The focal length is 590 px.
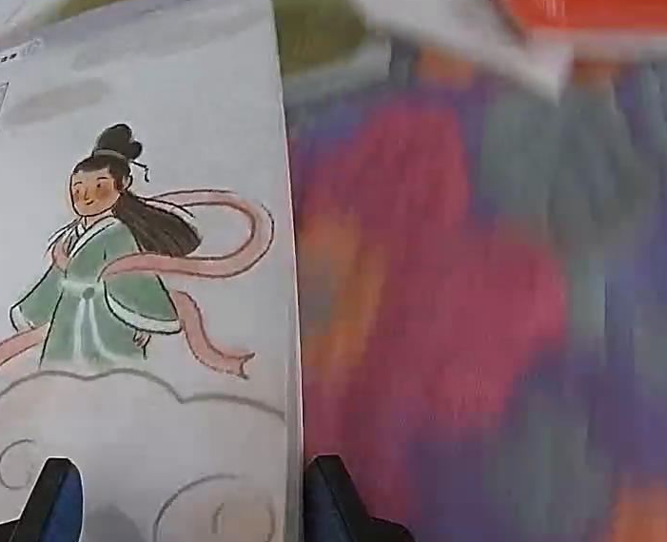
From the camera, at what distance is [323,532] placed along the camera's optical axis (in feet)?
0.340

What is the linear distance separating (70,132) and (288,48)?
81 mm

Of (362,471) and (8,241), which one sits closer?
(362,471)

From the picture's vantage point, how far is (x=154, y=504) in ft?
0.401

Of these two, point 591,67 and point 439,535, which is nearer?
point 439,535

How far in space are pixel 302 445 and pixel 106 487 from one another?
4.8 cm

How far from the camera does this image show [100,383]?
0.140 m

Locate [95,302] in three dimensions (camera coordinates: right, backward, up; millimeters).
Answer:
(-65, -152, -8)

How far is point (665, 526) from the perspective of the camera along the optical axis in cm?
10.6

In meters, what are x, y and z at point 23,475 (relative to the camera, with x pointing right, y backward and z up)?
(-0.078, -0.129, -0.053)

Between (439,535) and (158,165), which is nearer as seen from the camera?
(439,535)

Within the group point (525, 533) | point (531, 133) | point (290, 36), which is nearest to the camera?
point (525, 533)

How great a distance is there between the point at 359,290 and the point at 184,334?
46 millimetres

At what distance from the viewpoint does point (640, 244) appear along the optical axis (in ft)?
0.464

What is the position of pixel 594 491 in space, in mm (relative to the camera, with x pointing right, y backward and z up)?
(60, -114, -45)

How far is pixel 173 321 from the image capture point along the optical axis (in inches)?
5.77

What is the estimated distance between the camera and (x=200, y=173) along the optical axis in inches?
6.72

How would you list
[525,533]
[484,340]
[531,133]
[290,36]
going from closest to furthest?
[525,533] < [484,340] < [531,133] < [290,36]

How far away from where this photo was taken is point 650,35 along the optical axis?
6.66 inches

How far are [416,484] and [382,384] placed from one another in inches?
0.97

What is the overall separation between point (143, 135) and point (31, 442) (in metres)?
0.103

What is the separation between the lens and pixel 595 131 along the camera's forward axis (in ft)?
0.538

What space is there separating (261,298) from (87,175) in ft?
0.251
